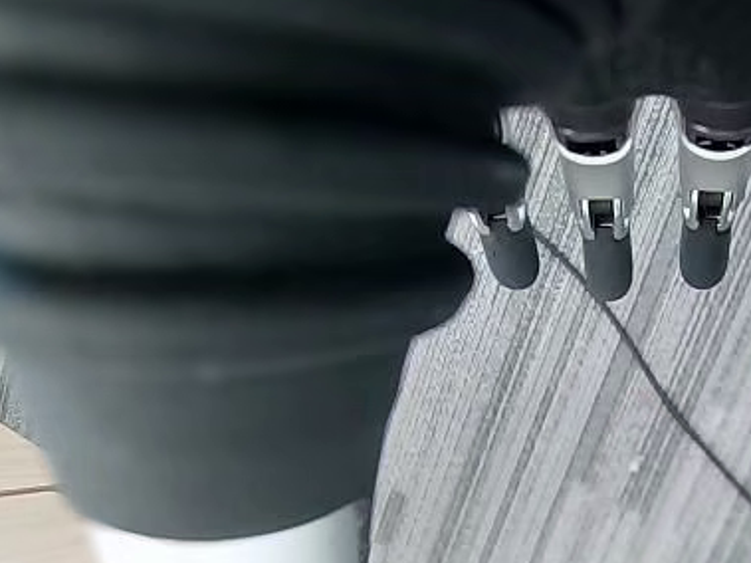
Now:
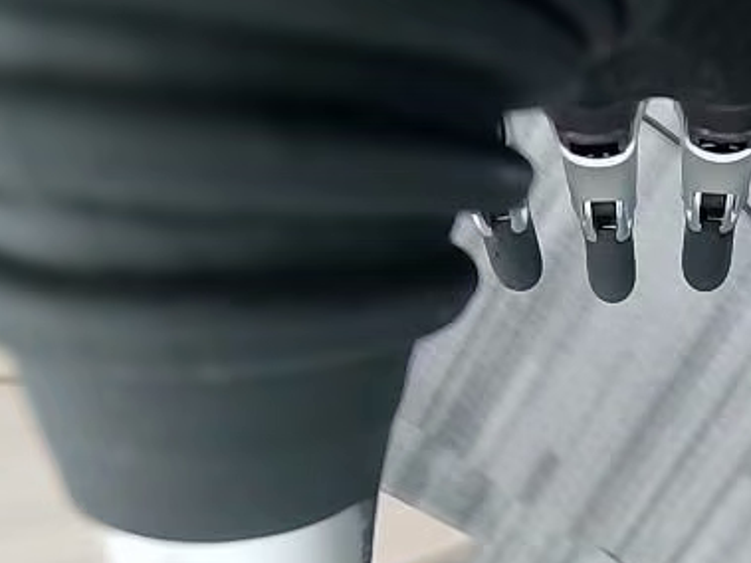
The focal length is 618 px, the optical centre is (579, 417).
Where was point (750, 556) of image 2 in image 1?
[594, 556]
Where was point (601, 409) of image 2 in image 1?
[436, 442]
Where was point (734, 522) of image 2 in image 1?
[573, 527]
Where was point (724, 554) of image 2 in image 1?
[571, 559]
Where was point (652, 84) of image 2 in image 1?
on the gripper
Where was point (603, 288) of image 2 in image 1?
on the gripper
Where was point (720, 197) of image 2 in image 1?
on the gripper
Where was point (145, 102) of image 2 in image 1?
on the gripper
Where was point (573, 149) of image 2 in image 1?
on the gripper
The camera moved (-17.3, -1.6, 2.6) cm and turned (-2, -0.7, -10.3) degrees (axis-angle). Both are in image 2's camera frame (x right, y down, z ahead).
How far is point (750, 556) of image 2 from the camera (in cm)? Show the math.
In image 1: (594, 556)
Lens distortion: small
Without the rotation = (594, 556) rotated by (2, 0.7, 10.3) degrees = (578, 535)
Parallax in x = 578 − 750 = -172 px
Pixels from centre = 578 − 579 = -1 px
Depth = (focal length × move right − pixels from centre × move ahead) ÷ parallax = (618 × (-17.3) − (-1) × 2.6) ÷ (-172) = (-10691.4 − (-2.6)) ÷ (-172) = -10688.8 ÷ (-172) = 62.1 cm
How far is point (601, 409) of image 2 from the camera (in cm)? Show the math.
In image 1: (436, 442)
Lens distortion: small
Without the rotation = (436, 442) rotated by (2, 0.7, 10.3) degrees = (444, 395)
Parallax in x = 444 − 601 = -157 px
Pixels from centre = 444 − 579 = -135 px
Depth = (focal length × move right − pixels from centre × move ahead) ÷ parallax = (618 × (-17.3) − (-135) × 2.6) ÷ (-157) = (-10691.4 − (-351)) ÷ (-157) = -10340.4 ÷ (-157) = 65.9 cm
